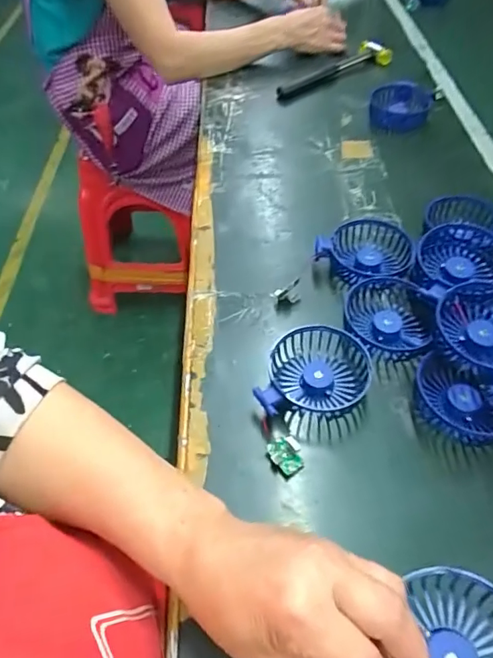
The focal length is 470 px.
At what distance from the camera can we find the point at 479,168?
1.965 feet

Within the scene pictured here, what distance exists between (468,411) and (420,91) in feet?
1.78

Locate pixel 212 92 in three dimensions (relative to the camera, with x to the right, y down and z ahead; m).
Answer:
(-0.055, -0.382, 0.762)

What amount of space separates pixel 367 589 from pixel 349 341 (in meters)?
0.24

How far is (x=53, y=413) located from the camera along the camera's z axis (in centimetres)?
31.3

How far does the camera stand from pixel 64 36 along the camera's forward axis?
2.883 feet

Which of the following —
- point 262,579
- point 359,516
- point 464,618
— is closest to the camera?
point 262,579

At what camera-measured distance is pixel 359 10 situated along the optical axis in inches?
42.10

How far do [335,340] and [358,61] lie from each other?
61.0 cm

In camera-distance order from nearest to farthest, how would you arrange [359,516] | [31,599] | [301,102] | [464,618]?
[31,599], [464,618], [359,516], [301,102]

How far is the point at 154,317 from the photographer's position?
1369 millimetres

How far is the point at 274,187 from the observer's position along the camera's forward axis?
0.62 meters

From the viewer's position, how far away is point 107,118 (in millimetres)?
924

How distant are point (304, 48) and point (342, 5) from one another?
0.34 metres

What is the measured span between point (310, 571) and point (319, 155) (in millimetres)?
561

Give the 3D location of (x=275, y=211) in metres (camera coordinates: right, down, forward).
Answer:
(0.036, -0.146, 0.587)

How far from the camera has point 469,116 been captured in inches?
28.86

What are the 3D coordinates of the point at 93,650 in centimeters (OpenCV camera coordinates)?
(-7.4, 15.5, 22.8)

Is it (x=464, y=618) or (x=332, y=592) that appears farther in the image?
(x=464, y=618)

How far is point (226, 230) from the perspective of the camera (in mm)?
571

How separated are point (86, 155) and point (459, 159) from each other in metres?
0.76

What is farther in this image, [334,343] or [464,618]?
[334,343]
